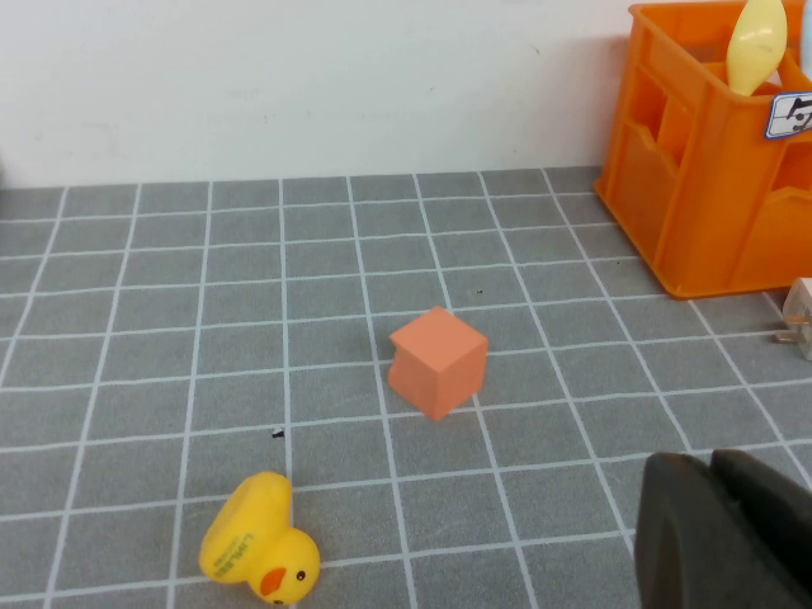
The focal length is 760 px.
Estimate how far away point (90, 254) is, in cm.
48.8
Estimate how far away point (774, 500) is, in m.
0.094
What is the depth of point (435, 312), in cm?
39.7
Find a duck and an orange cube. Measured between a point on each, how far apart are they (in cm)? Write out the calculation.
Duck: pixel (249, 544), depth ≈ 29.2 cm
Orange cube: pixel (440, 354), depth ≈ 37.2 cm
Difference in the image plane ≈ 10.2 cm
Depth difference = 37.2 - 29.2 = 8.0 cm
Distance = sqrt(difference in the image plane^2 + depth difference^2) = sqrt(10.2^2 + 8.0^2) = 13.0 cm
